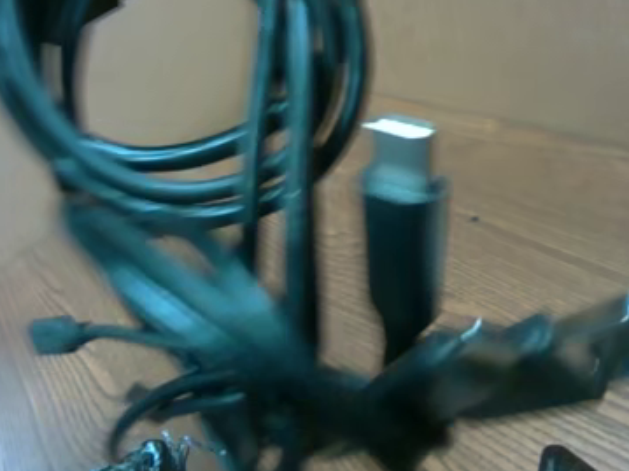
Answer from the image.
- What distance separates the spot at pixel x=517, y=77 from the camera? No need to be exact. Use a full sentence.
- The estimated depth of the spot at pixel x=517, y=77 from the camera is 64 centimeters.
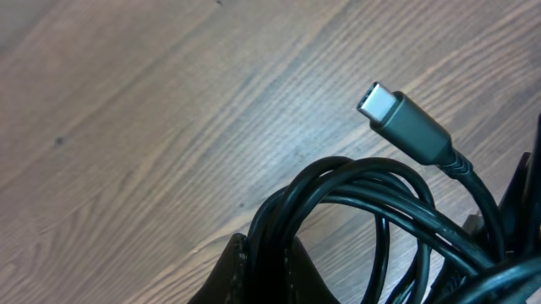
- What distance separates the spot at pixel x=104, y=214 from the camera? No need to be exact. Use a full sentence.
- The estimated depth of the spot at pixel x=104, y=214 from the camera is 32 centimeters.
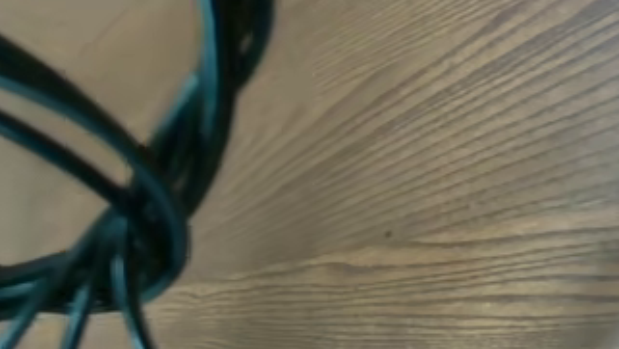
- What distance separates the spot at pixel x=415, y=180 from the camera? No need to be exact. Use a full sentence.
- The estimated depth of the spot at pixel x=415, y=180 from the camera is 39 centimeters.
